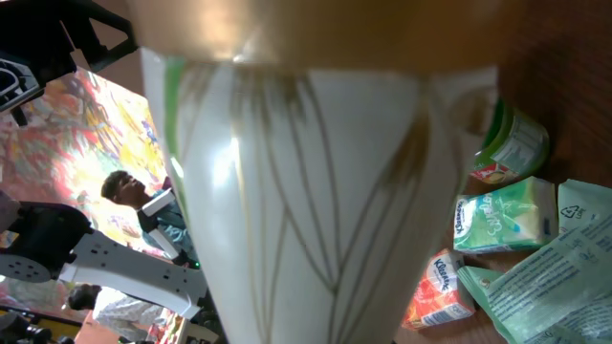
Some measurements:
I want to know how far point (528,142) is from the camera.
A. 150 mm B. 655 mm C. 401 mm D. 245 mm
D
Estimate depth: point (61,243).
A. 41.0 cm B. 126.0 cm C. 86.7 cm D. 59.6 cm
A
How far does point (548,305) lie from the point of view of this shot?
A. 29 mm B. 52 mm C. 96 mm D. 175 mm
D
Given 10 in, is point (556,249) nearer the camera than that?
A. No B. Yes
B
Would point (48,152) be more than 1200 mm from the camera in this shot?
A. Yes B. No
A
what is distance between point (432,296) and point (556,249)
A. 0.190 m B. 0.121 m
B
